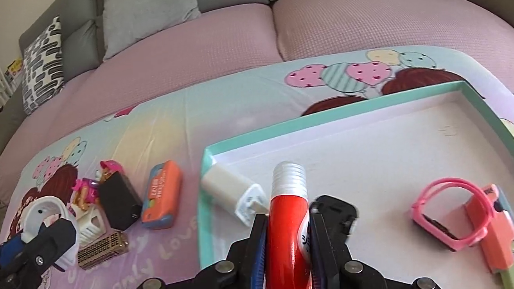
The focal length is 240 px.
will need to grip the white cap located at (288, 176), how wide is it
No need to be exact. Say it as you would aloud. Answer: Two centimetres.
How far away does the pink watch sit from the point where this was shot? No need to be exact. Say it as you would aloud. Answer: Fourteen centimetres.
